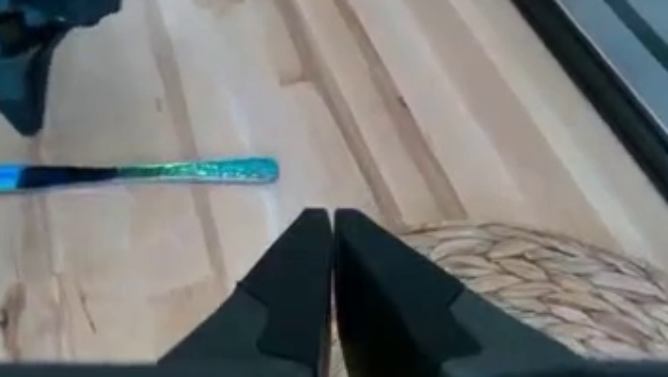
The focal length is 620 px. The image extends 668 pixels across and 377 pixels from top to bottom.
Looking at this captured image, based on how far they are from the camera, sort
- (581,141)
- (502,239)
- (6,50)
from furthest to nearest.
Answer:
(581,141) → (502,239) → (6,50)

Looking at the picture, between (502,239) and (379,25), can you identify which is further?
(379,25)

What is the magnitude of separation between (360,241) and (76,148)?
0.379m

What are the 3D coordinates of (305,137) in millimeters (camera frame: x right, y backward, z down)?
(-22, -447, -38)

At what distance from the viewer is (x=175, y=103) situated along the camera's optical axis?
1.474 feet

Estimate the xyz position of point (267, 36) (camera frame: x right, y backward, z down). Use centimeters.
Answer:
(-5.5, -49.6, -12.6)

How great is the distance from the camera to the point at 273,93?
465 mm

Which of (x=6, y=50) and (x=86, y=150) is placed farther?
(x=86, y=150)

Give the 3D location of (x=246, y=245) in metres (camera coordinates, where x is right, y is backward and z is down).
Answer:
(-0.057, -0.396, 0.036)

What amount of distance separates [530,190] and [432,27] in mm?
167

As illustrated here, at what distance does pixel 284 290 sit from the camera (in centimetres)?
7.3

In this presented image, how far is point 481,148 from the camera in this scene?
1.500 feet

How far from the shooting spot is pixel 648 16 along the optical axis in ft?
6.174

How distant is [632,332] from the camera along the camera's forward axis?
0.393 m

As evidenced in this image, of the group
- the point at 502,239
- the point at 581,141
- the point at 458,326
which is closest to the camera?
the point at 458,326

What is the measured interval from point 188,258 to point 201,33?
0.202 meters

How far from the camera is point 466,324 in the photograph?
6.7cm

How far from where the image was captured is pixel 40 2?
338mm

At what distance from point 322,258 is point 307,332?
0.020 meters

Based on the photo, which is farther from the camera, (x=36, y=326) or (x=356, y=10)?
(x=356, y=10)

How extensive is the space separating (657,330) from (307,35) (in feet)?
1.050

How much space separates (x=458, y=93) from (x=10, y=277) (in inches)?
13.55

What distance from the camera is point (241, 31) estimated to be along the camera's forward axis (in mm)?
496
